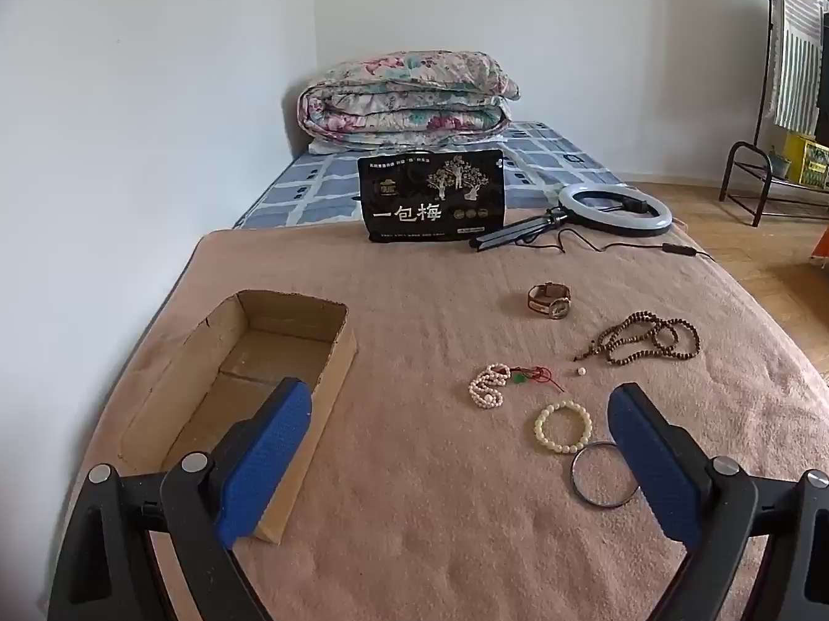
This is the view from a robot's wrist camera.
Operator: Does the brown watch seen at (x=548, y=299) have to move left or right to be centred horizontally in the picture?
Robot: Left
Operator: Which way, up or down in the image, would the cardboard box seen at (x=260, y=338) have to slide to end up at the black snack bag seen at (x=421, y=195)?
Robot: Up
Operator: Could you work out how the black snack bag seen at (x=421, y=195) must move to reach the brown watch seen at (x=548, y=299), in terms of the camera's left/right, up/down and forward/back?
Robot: Right 18.4 cm, down 16.3 cm, back 9.4 cm
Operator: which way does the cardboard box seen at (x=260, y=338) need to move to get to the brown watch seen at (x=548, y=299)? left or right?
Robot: Right
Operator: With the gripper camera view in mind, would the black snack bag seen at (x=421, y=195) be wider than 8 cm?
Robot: Yep
